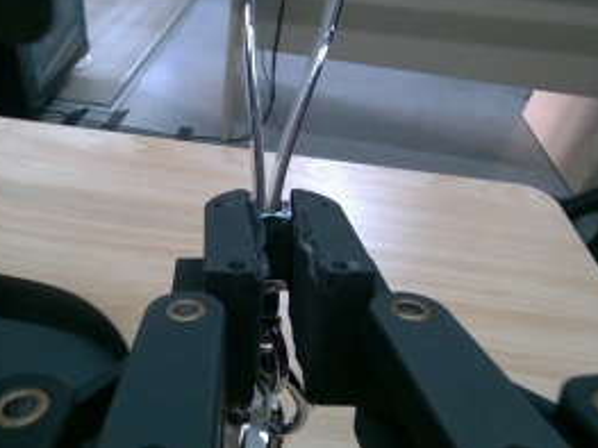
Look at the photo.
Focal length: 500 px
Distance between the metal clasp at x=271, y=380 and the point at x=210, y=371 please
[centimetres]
They're about 3.9 centimetres apart.
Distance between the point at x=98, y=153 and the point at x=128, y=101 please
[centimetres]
They're about 154.4 centimetres apart.
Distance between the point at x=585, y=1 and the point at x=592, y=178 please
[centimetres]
They're about 58.3 centimetres apart.
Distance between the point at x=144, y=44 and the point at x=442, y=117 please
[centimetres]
They're about 136.3 centimetres apart.
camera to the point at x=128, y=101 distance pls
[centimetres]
179.5 centimetres, roughly.
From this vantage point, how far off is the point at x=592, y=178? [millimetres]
1682 millimetres or so.
